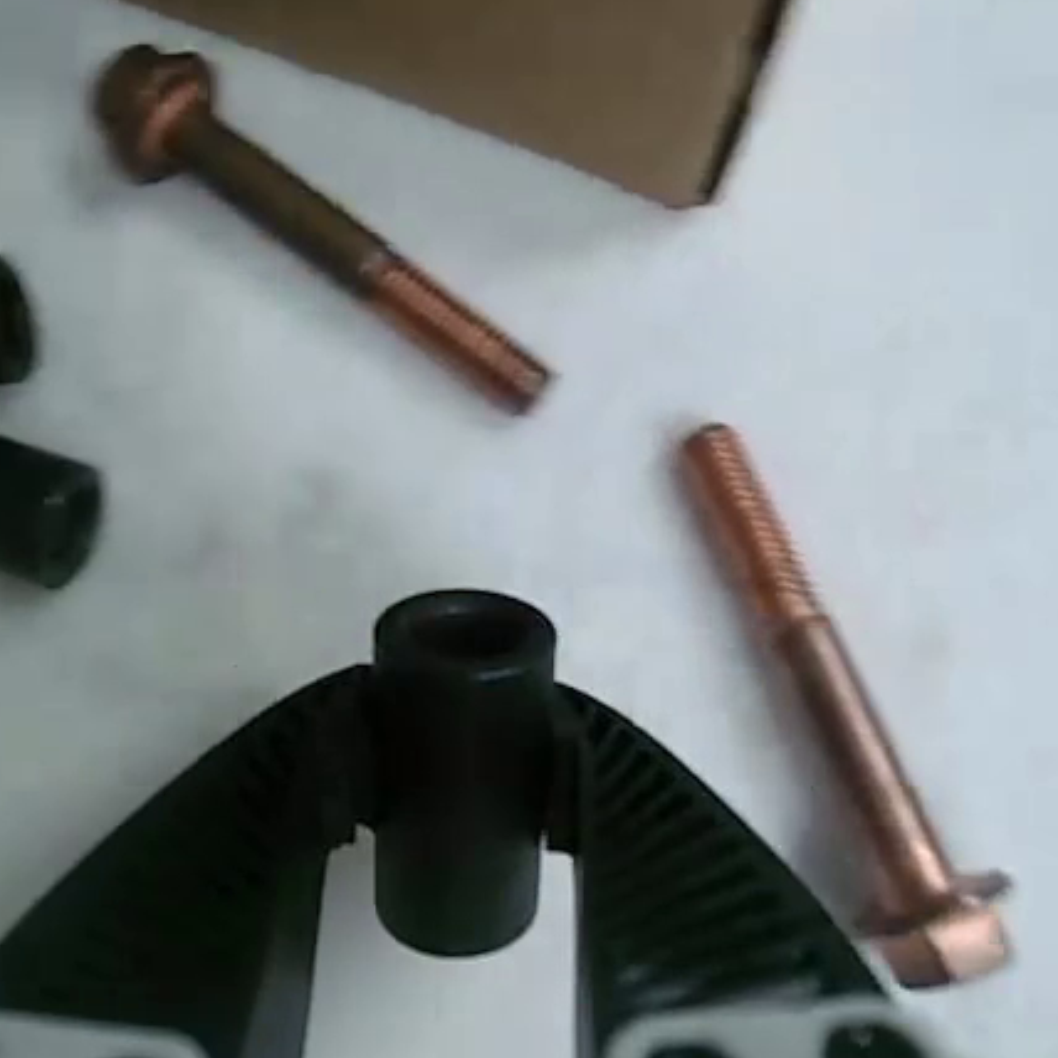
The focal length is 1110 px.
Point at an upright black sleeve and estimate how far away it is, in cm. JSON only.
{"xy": [463, 757], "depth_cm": 11.9}
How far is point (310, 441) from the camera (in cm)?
16.1
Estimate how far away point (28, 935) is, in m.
0.088
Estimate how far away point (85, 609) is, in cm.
15.5
